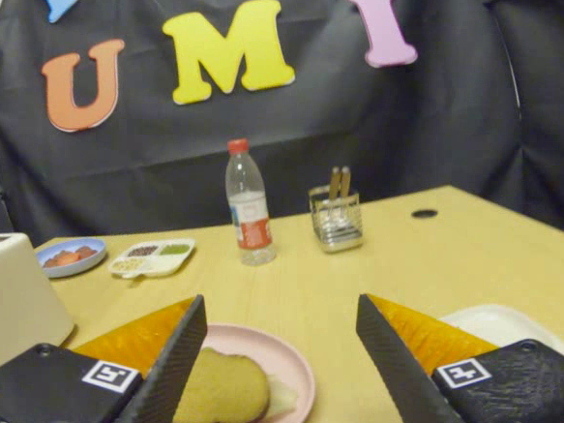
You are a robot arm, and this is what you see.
**is the white tray at (505, 324) nearer to camera compared to the divided white dish at (152, 257)
(yes/no)**
yes

**What depth does the camera see the point at (463, 217) at?**
538mm

**Not the pixel distance, the real one: how far is the divided white dish at (152, 257) from the white tray at (505, 324)?**
584mm

**Give the depth of the pink plate at (288, 371) relative to the camera.**
242mm

**Which is the more distant of the wooden table at (532, 264) and the point at (68, 134)?**
the point at (68, 134)

**depth from camera for the point at (61, 196)**
827mm

**Distance of the point at (159, 38) from the lens?**
739mm

**Q: distance between the wooden table at (532, 264) and the pink plate at (288, 371)?**
330mm

